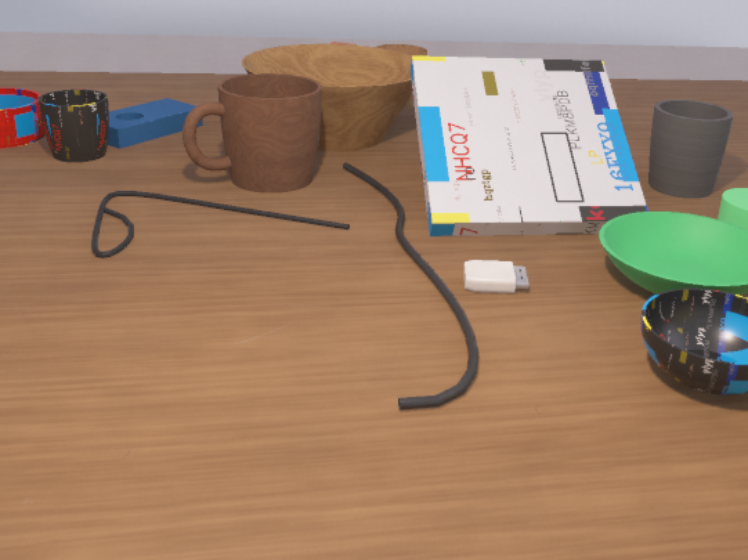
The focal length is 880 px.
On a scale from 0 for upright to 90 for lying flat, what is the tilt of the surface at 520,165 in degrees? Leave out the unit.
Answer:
59
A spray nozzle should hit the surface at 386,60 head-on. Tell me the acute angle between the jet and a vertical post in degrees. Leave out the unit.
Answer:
60
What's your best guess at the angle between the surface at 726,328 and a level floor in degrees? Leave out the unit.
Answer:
53
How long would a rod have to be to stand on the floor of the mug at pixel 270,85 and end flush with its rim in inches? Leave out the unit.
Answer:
3
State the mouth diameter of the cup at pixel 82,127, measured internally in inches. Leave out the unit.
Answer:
2
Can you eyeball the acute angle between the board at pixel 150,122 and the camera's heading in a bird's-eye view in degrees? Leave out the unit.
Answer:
36
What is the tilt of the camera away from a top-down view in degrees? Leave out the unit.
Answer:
63
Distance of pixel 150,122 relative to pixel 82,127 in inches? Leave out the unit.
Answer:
3
